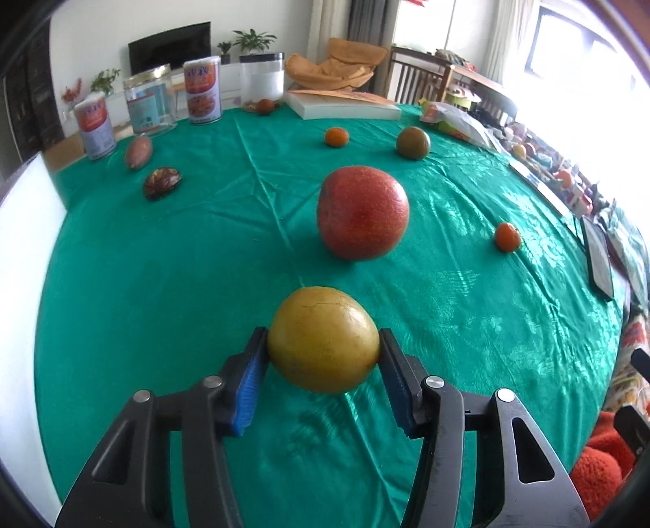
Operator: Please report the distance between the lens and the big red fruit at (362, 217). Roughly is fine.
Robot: 15cm
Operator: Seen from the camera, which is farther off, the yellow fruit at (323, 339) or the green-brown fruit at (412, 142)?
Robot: the green-brown fruit
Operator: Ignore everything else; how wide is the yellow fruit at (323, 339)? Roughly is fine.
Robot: 5cm
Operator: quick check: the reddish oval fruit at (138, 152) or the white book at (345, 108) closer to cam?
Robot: the reddish oval fruit
